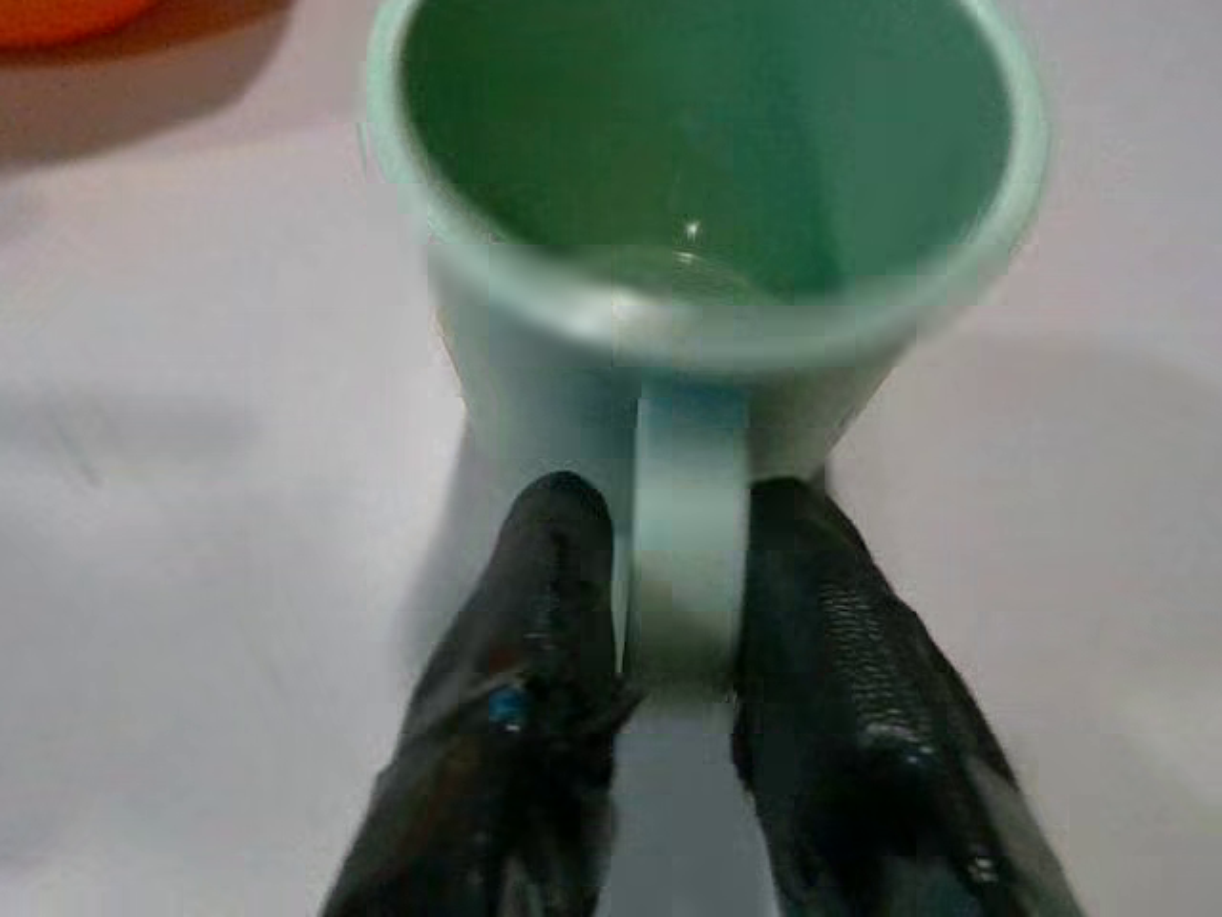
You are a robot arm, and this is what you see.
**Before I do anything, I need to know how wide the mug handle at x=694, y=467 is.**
0.011 metres

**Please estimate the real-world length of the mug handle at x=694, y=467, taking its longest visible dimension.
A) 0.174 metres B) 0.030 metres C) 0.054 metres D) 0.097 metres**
B) 0.030 metres

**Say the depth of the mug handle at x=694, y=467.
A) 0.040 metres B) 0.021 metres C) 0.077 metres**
C) 0.077 metres

